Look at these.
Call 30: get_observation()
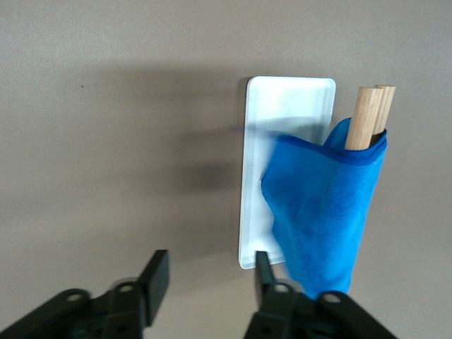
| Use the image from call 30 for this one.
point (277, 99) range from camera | 30.0 cm |
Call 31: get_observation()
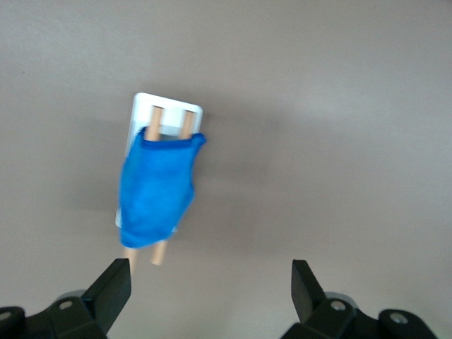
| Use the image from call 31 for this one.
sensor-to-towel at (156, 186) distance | 35.5 cm |
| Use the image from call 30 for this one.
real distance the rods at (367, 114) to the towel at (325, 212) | 7.9 cm |
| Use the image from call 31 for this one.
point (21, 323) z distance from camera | 9.9 cm |
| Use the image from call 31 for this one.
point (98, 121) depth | 43.5 cm |
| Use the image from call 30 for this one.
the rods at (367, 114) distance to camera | 18.2 cm |
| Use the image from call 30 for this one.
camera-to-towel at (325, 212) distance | 21.3 cm |
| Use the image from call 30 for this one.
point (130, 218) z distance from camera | 29.9 cm |
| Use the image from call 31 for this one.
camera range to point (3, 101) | 39.8 cm |
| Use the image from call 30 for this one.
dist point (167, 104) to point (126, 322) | 21.9 cm |
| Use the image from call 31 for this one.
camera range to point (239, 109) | 47.9 cm |
